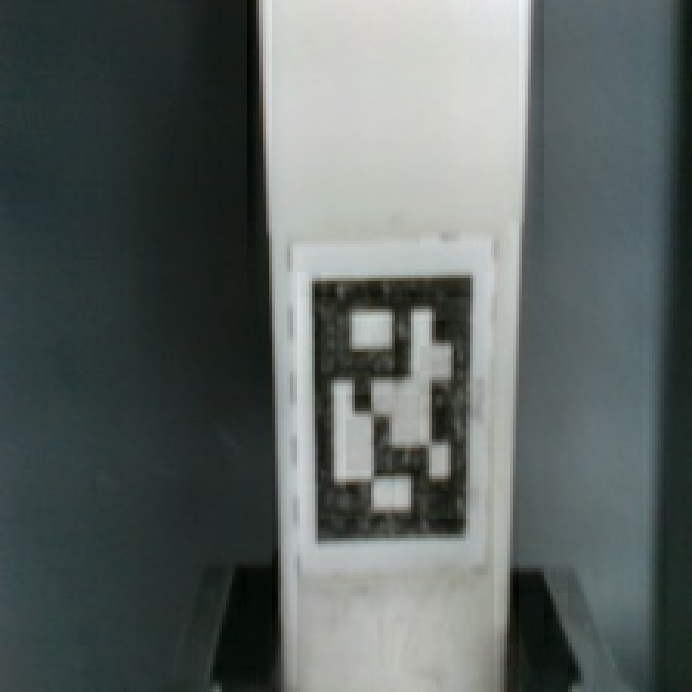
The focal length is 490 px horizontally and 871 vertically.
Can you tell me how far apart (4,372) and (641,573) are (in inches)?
6.37

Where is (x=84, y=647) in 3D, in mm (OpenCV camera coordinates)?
(-66, 43, 122)

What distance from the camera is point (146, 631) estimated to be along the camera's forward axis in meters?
0.12

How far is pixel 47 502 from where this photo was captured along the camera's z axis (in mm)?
115

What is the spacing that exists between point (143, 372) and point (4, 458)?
34mm

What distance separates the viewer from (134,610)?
12.1cm

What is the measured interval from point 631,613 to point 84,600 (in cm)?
14.4

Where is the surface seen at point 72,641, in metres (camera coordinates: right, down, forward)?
(-0.069, 0.042, 0.121)

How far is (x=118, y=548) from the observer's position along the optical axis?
118mm

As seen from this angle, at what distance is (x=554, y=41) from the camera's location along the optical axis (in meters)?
0.11

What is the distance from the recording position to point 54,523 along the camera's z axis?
0.12 meters

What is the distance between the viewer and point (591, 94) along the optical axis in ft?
0.36

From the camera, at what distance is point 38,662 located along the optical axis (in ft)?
0.40

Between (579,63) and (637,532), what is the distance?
72mm

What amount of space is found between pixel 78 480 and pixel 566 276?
0.12m

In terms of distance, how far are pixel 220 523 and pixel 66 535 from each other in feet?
0.12

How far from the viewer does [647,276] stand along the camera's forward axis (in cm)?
12.0

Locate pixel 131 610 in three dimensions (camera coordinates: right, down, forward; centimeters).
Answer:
(-5.4, 3.7, 12.1)
